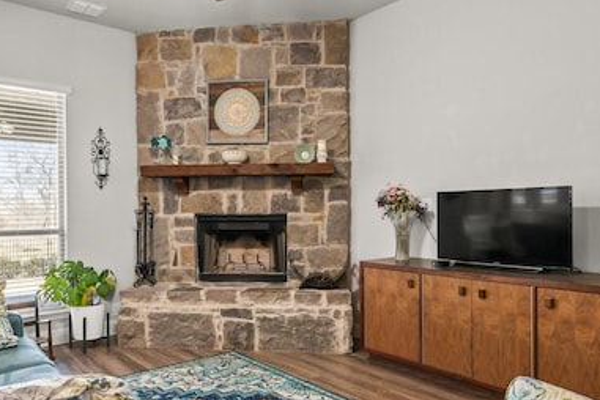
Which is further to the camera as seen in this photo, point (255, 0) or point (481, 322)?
point (255, 0)

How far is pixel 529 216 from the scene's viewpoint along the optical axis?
317 centimetres

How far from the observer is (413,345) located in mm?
3504

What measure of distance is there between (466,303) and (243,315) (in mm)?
1852

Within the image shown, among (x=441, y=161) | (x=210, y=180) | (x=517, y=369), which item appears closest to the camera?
(x=517, y=369)

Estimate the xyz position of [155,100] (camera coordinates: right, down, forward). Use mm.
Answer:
(-1457, -997, 4668)

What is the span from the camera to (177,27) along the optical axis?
15.1 ft

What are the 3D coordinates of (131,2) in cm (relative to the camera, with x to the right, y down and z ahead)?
(-144, -168, 398)

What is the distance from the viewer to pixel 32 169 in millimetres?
4091

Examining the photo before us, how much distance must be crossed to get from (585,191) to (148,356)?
339 centimetres

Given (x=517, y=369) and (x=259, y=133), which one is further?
(x=259, y=133)

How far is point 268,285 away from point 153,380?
4.68ft

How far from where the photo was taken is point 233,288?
4278 millimetres

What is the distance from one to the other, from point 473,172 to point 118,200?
3218 millimetres

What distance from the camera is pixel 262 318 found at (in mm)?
4101

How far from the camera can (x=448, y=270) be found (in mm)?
3364

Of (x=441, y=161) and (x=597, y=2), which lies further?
(x=441, y=161)

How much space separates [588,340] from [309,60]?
125 inches

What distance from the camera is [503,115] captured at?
3.60 meters

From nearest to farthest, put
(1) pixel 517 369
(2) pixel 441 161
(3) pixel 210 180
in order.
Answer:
(1) pixel 517 369 < (2) pixel 441 161 < (3) pixel 210 180

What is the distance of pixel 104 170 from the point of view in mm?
4460

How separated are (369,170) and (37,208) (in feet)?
10.00

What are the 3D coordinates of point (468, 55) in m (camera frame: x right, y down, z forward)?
(1.27, -1.10, 3.80)
